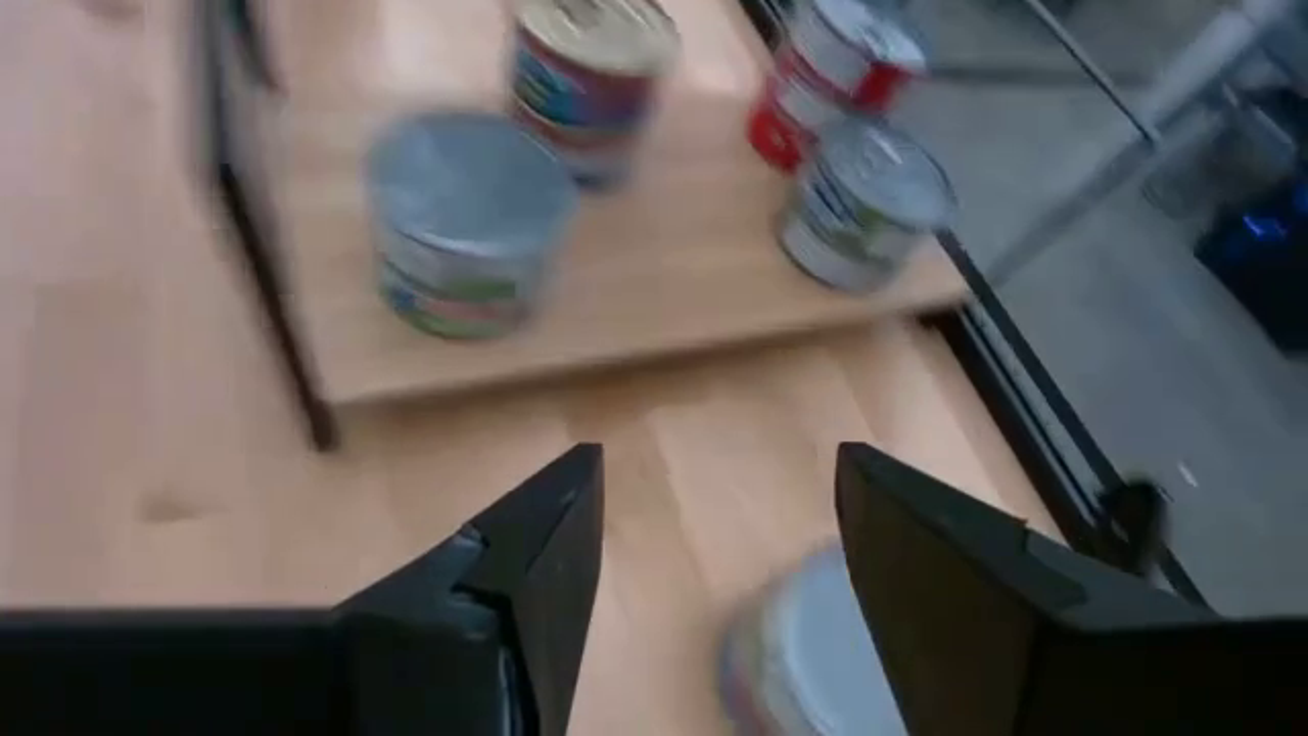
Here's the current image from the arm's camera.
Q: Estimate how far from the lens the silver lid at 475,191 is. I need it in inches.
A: 11.1 in
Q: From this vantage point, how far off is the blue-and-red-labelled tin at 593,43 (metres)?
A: 0.329 m
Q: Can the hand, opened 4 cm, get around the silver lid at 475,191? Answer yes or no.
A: no
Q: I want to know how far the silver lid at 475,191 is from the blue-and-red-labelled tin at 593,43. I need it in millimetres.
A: 108 mm
